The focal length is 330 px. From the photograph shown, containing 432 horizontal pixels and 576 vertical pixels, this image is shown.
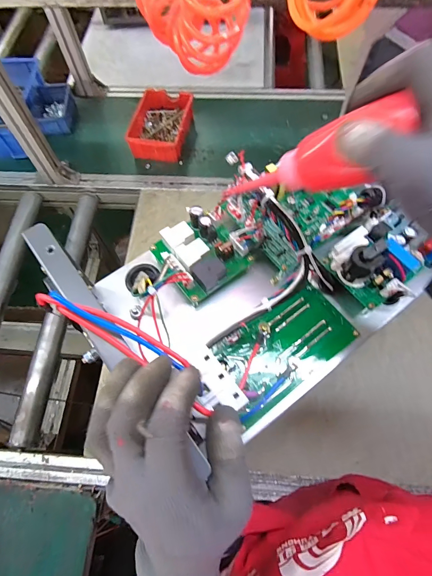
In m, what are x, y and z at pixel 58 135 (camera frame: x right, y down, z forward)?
(-0.415, -0.398, 0.894)

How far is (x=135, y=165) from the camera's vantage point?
870 mm

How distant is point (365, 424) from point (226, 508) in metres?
0.462

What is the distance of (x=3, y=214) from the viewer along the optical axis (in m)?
0.976

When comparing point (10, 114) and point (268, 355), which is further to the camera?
point (10, 114)

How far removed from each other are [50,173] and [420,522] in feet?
2.932

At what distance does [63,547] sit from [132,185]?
0.736 metres

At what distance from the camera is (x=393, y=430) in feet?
1.814

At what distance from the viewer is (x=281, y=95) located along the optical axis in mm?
944

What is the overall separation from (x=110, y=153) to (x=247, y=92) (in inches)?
16.75

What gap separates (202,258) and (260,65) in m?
0.903

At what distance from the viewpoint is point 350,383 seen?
589 millimetres

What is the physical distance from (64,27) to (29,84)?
172 mm

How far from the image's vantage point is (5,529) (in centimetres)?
48.3

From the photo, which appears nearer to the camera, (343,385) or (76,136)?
(343,385)

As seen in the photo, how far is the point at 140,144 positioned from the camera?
815 millimetres

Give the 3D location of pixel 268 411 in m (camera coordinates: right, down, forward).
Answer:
(0.055, 0.128, 0.332)

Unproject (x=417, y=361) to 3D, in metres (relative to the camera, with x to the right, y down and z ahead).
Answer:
(0.383, 0.140, 0.608)

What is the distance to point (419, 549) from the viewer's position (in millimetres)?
195

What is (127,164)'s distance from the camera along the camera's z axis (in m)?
0.871

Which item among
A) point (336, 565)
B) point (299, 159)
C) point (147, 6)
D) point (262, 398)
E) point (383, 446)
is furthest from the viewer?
point (383, 446)

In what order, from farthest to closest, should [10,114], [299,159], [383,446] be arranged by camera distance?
[10,114], [383,446], [299,159]

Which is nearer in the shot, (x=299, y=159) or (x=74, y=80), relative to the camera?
(x=299, y=159)
